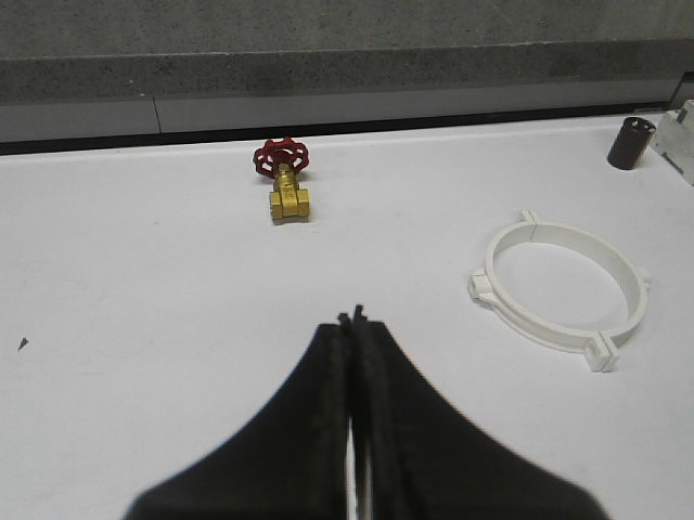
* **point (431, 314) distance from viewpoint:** 41 cm
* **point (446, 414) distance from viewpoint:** 8 cm
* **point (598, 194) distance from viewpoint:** 52 cm
